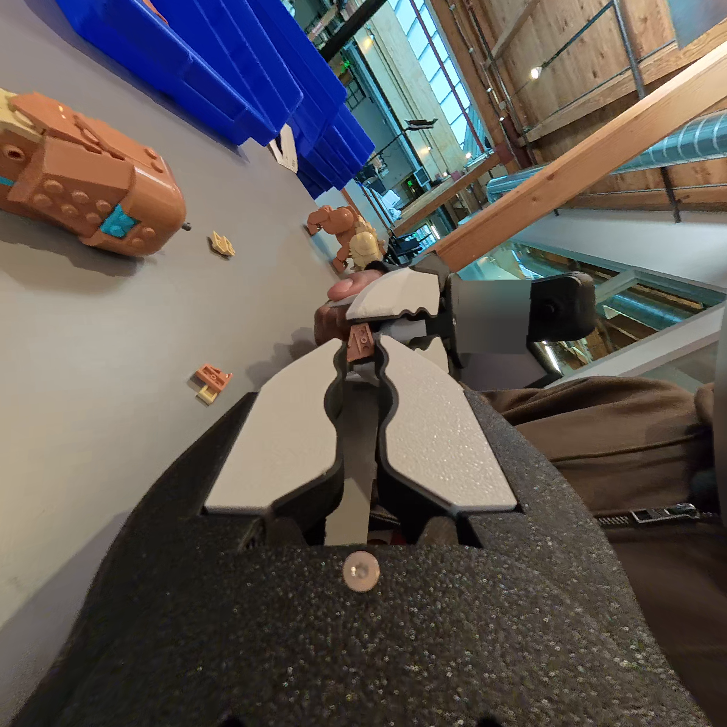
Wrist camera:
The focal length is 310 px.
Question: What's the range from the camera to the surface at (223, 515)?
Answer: 6.2 centimeters

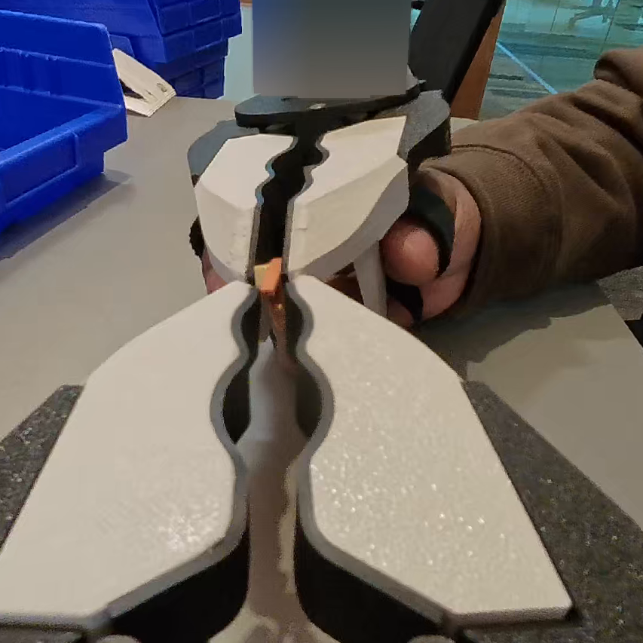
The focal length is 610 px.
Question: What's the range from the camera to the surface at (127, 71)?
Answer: 60.9 centimeters

